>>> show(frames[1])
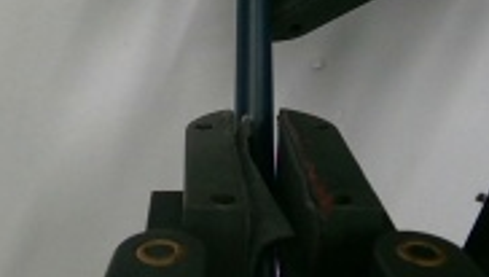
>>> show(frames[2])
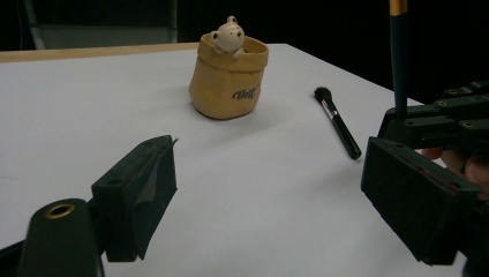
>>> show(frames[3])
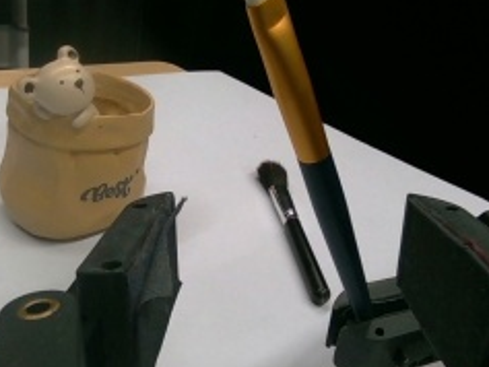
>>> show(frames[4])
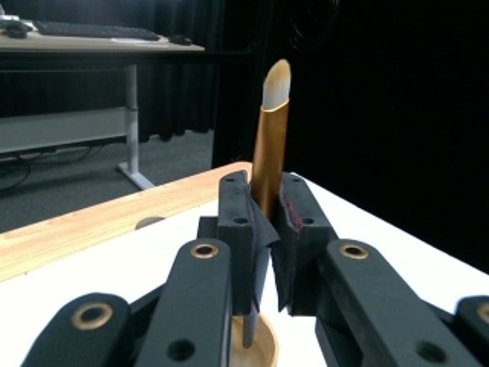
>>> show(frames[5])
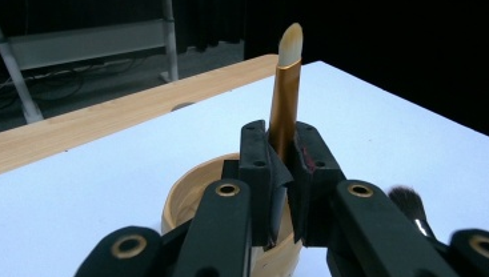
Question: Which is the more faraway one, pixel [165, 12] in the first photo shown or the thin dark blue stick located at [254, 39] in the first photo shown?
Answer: pixel [165, 12] in the first photo shown

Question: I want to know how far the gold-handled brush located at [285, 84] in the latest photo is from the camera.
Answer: 3.6 in

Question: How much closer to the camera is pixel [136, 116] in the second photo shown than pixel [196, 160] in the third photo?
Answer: 4.8 in

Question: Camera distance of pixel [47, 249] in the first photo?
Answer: 6.0 in

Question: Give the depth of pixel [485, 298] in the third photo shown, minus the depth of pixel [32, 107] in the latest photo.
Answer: -50.9 in

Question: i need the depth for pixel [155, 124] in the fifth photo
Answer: 12.5 in

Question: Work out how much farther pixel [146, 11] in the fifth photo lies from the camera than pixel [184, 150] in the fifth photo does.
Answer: 47.5 in

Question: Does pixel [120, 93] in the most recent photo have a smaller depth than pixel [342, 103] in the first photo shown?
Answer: no

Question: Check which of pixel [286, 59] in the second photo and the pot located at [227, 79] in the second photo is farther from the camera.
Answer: pixel [286, 59] in the second photo

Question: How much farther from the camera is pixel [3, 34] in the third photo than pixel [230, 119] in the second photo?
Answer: 51.5 in

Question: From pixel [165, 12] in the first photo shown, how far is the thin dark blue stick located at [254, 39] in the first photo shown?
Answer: 2.5 in

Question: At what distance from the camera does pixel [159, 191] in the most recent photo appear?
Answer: 9.8 in

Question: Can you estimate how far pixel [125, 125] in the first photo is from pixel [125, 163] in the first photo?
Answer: 0.4 in

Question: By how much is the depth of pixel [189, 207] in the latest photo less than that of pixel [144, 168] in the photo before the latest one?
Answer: 70.5 in

